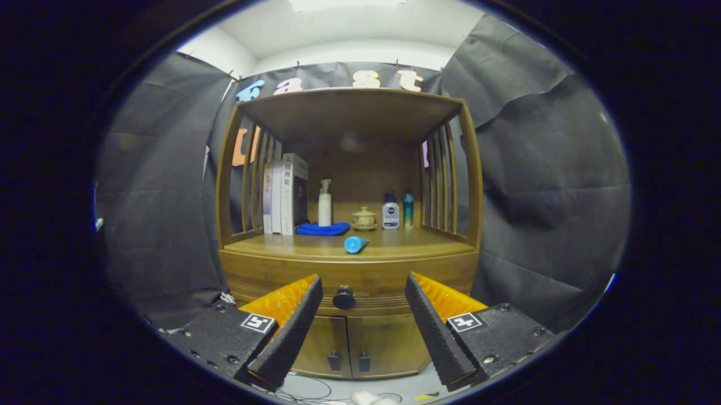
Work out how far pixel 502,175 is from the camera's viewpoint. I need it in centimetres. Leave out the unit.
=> 67.9
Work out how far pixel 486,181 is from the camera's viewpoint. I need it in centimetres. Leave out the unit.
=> 80.2
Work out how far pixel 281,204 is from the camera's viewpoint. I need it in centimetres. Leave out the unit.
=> 48.1
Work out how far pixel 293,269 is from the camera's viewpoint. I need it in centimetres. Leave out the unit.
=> 28.8
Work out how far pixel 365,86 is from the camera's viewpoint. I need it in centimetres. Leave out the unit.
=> 104.5
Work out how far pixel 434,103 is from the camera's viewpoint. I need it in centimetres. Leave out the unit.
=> 34.2
